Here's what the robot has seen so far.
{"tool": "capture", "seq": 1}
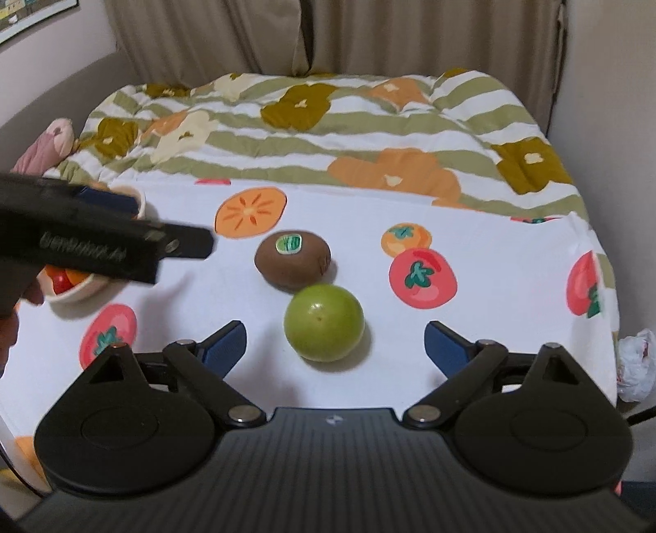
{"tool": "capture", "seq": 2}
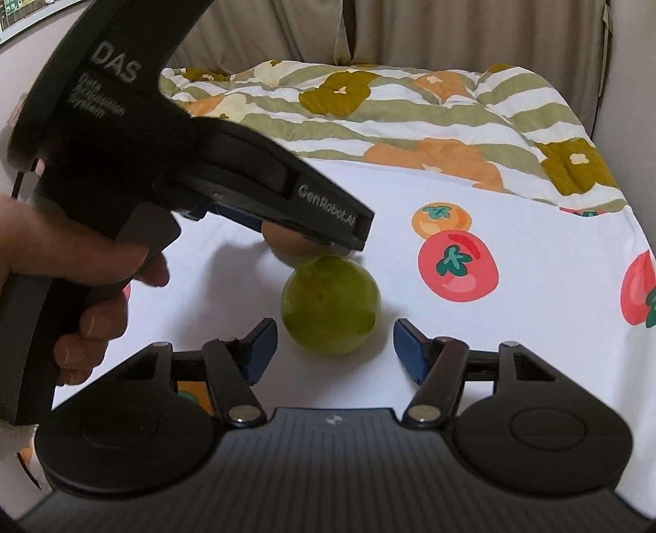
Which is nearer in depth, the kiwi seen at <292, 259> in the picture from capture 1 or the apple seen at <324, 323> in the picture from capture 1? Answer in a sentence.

Measured from the camera, the closer of the kiwi seen at <292, 259> in the picture from capture 1 and the apple seen at <324, 323> in the picture from capture 1 is the apple.

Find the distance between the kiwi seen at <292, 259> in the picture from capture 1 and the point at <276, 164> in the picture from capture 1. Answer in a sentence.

The point at <276, 164> in the picture from capture 1 lies at a distance from the kiwi seen at <292, 259> in the picture from capture 1 of about 54.6 centimetres.

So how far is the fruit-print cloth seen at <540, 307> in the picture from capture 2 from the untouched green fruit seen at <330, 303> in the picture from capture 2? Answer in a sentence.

The 3D distance between the fruit-print cloth seen at <540, 307> in the picture from capture 2 and the untouched green fruit seen at <330, 303> in the picture from capture 2 comes to 14.4 centimetres.

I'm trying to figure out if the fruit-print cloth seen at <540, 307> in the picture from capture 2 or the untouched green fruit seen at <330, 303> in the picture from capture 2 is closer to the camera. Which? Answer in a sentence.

Between the fruit-print cloth seen at <540, 307> in the picture from capture 2 and the untouched green fruit seen at <330, 303> in the picture from capture 2, the one that comes first in depth is the untouched green fruit.

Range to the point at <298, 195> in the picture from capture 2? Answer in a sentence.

As far as I can tell, the point at <298, 195> in the picture from capture 2 is 9.8 centimetres from the camera.

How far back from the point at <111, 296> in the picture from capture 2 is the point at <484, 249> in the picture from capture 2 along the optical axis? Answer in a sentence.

Taking the point at <111, 296> in the picture from capture 2 as the reference, the point at <484, 249> in the picture from capture 2 is farther away by 10.8 centimetres.

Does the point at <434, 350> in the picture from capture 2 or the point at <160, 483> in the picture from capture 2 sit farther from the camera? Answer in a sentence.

Between the point at <434, 350> in the picture from capture 2 and the point at <160, 483> in the picture from capture 2, the more distant from the lens is the point at <434, 350> in the picture from capture 2.

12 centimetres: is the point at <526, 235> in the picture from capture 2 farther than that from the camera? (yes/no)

yes

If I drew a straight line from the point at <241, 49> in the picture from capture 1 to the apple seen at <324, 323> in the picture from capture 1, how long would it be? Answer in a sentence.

distance from the point at <241, 49> in the picture from capture 1 to the apple seen at <324, 323> in the picture from capture 1 is roughly 141.0 centimetres

